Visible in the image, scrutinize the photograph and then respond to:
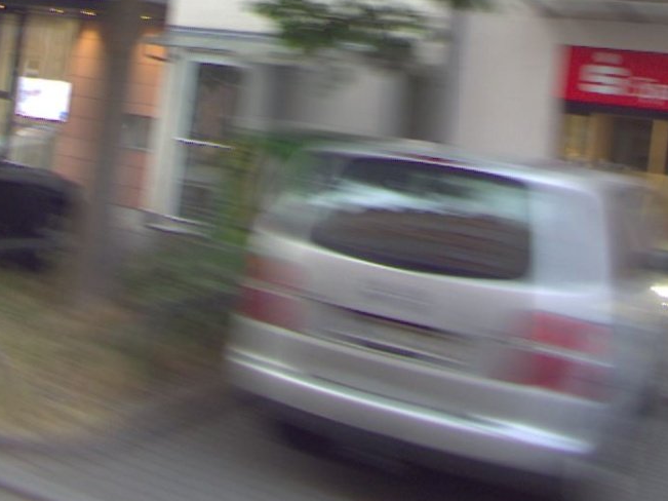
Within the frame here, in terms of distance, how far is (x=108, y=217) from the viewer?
22.5ft

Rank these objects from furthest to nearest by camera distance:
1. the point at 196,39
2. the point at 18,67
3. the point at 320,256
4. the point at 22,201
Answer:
1. the point at 18,67
2. the point at 196,39
3. the point at 22,201
4. the point at 320,256

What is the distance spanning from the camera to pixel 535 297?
4.34 m

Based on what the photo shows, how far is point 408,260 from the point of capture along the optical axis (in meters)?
4.46

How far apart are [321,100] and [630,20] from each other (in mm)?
4272

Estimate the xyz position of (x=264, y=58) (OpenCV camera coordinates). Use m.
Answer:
(-0.91, -2.40, 12.90)

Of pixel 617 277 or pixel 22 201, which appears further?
pixel 22 201

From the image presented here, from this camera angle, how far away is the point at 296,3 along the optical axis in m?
8.76

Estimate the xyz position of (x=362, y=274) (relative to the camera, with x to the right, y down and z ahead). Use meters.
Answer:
(0.12, 0.10, 4.60)

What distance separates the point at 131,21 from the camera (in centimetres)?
674

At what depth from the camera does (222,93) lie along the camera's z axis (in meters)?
14.4

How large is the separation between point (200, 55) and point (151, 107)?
4.61 ft

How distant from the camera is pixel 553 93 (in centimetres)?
1219

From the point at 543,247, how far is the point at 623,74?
784 cm

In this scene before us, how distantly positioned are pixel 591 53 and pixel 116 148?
23.2ft

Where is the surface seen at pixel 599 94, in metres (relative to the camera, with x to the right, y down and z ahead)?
(3.13, -1.77, 11.96)

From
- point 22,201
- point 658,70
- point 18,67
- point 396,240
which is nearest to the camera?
point 396,240

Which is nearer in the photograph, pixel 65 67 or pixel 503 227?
pixel 503 227

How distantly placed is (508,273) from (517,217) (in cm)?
69

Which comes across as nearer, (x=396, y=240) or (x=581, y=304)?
(x=581, y=304)

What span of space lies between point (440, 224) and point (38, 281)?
3692 mm

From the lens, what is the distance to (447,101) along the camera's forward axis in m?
12.6

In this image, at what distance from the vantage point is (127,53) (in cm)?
678
